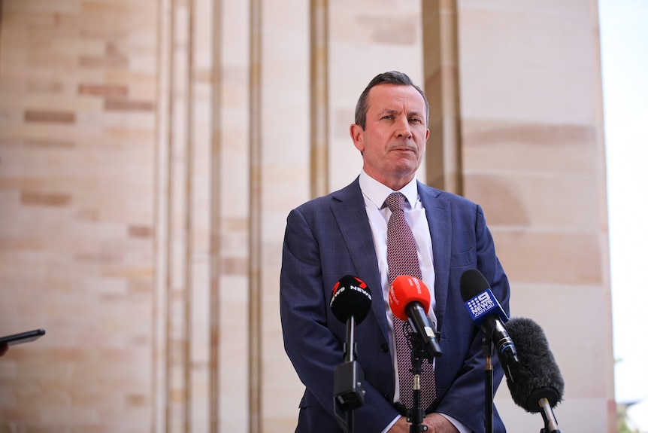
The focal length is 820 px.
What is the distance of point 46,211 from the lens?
1135 cm

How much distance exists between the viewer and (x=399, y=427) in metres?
2.61

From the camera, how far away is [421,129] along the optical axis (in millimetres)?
3039

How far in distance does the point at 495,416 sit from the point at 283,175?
4529mm

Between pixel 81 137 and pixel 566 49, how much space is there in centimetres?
882

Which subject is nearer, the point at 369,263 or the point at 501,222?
the point at 369,263

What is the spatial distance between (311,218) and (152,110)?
9442 millimetres

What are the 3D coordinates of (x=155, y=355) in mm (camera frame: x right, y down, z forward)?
(-2330, 1929, 11422)

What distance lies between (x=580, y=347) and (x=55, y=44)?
9838 mm

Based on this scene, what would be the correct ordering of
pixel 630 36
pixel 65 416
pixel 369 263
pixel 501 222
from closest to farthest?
pixel 369 263
pixel 501 222
pixel 630 36
pixel 65 416

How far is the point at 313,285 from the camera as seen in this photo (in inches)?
114

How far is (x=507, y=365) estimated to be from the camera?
227cm

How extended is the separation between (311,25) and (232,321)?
4.21 metres

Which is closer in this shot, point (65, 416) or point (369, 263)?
point (369, 263)

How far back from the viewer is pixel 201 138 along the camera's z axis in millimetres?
11195

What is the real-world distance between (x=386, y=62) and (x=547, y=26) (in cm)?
174

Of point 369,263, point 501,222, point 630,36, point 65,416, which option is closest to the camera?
point 369,263

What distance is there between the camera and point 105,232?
11492mm

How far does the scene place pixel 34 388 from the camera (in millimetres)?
10930

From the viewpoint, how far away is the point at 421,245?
2.98 metres

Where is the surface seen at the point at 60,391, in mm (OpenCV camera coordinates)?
(-3517, 2338, 10992)

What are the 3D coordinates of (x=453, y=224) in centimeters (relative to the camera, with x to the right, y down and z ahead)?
(48, 3, 304)
